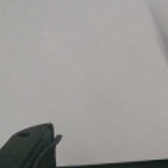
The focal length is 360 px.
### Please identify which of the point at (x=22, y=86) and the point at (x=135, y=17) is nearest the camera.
The point at (x=22, y=86).

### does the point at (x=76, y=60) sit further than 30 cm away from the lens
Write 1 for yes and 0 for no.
0

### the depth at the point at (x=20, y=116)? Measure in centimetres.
About 17.6 cm.

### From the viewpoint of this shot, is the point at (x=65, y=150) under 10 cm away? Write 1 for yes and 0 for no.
0

